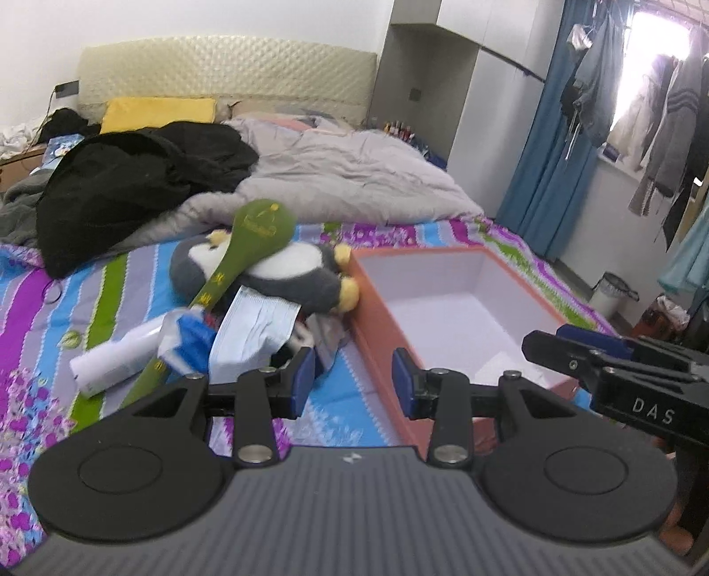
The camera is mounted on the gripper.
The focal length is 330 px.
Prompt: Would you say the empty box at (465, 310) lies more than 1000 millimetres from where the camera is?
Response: No.

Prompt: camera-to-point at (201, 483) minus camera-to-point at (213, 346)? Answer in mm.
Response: About -320 millimetres.

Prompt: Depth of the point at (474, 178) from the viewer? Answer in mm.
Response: About 2189 millimetres.

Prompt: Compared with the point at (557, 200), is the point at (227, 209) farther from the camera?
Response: No.

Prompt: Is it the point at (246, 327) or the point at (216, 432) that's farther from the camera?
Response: The point at (246, 327).

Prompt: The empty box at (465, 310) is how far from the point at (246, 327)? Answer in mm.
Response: About 449 millimetres.

